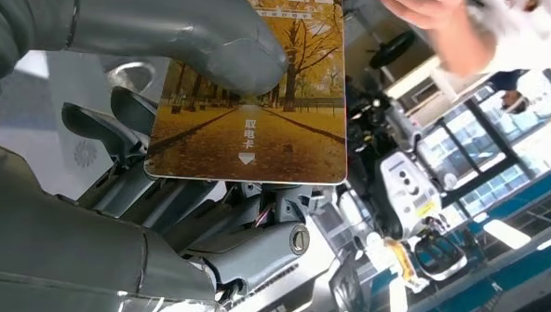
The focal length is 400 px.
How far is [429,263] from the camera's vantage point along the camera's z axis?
2063 millimetres

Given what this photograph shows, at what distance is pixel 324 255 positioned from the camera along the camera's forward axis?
7.865 meters

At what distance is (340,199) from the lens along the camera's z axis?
1.979 meters

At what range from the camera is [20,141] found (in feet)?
6.510

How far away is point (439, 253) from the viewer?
206.0 centimetres
